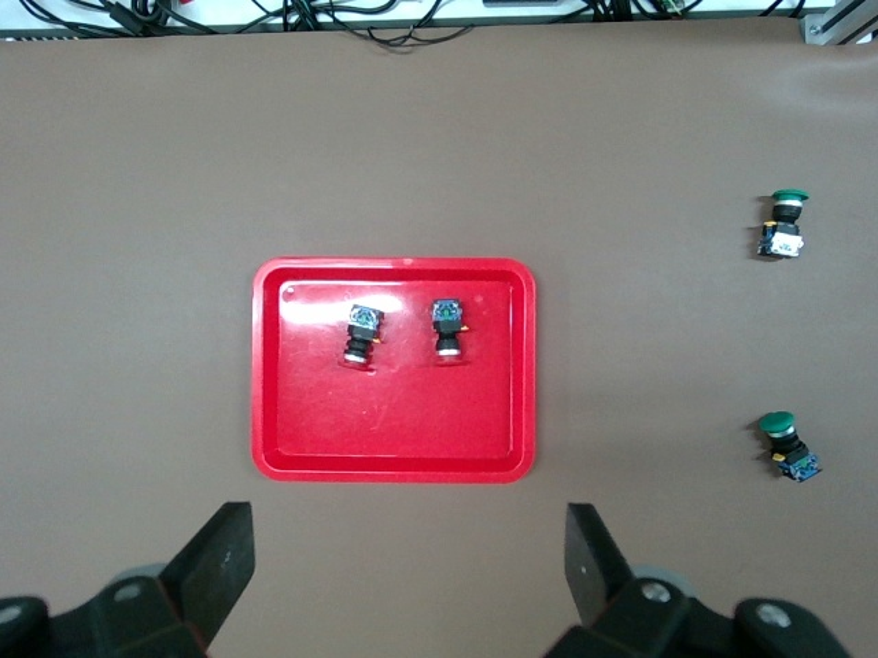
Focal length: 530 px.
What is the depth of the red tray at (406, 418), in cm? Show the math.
Physical size ≈ 33.2 cm
Edge pixels: (253, 370), (534, 370)
Apparent size = 534 - 253 = 281 px
Depth = focal length · physical size / apparent size = 530 · 33.2 / 281 = 62.6 cm
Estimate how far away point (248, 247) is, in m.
0.656
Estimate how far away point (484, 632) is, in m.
0.651
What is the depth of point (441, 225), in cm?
65.8
